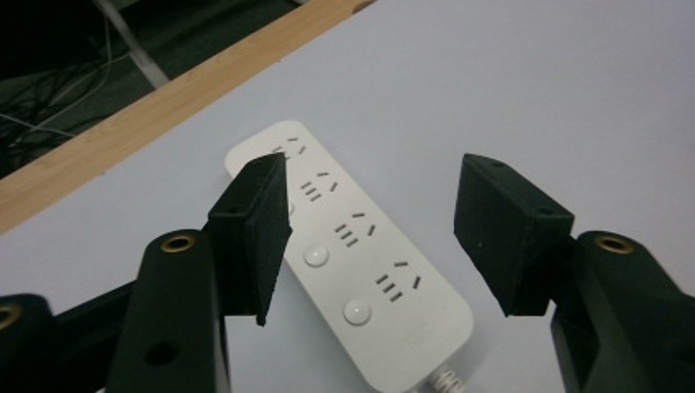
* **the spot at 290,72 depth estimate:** 36 cm
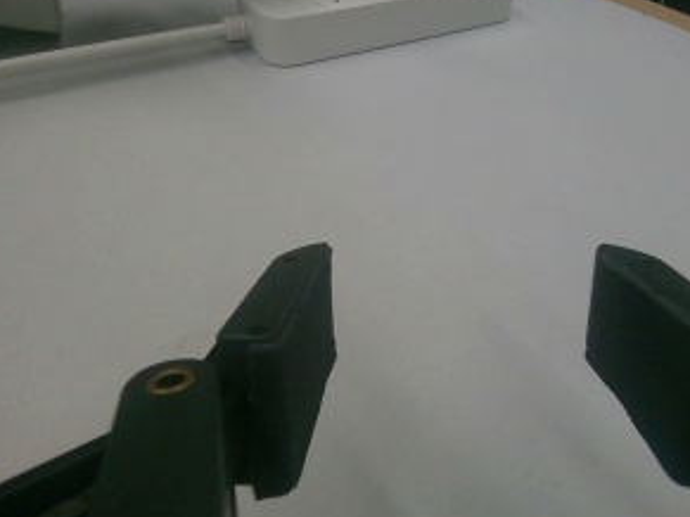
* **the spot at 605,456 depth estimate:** 15 cm
